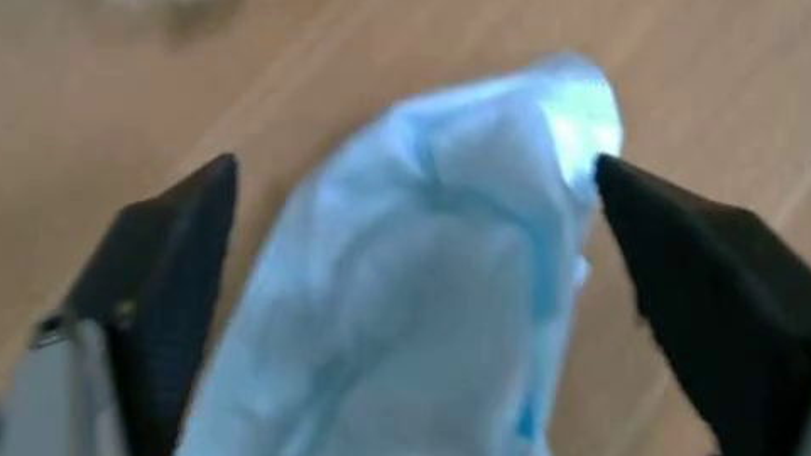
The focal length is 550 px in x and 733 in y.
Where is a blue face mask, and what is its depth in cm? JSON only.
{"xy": [375, 397], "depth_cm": 16.4}
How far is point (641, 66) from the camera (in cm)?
20.6
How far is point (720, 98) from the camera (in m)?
0.20
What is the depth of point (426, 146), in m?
0.18
